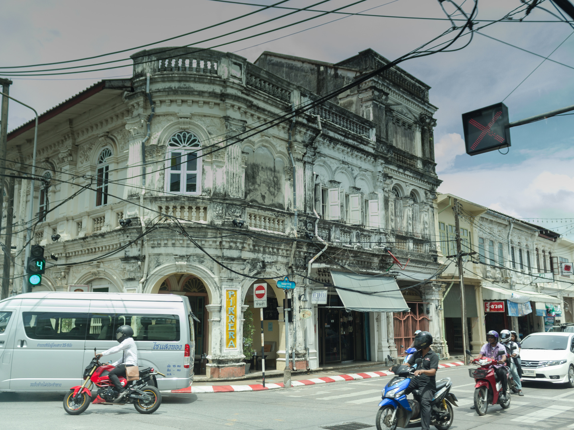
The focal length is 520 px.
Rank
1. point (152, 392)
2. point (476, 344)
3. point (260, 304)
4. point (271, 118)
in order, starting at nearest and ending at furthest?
point (152, 392) < point (260, 304) < point (271, 118) < point (476, 344)

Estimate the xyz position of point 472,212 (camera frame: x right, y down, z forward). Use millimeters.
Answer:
(11105, -156, 30984)

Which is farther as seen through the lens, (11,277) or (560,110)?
(11,277)

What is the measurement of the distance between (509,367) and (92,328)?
9.73 meters

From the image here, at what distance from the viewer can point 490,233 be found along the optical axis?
108 feet

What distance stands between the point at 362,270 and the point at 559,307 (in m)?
22.3

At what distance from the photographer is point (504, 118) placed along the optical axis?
811 centimetres

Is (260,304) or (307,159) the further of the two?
(307,159)

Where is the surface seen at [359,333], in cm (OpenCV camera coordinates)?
(325, 533, 2321)

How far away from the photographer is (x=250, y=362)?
17.8m

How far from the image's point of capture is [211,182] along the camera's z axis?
1687 cm

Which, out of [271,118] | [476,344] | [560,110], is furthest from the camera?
[476,344]

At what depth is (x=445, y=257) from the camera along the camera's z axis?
27897 mm

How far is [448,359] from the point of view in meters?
25.7

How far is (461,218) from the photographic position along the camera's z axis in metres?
30.3

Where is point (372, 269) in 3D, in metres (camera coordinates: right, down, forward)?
(3.72, 2.36, 22.41)

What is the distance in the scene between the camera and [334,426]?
8962 millimetres

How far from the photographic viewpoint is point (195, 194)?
55.2 ft

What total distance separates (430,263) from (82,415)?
2015cm

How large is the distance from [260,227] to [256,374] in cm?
486

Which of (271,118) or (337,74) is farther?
(337,74)

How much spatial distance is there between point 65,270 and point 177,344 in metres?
9.30

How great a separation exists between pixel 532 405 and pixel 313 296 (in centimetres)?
908
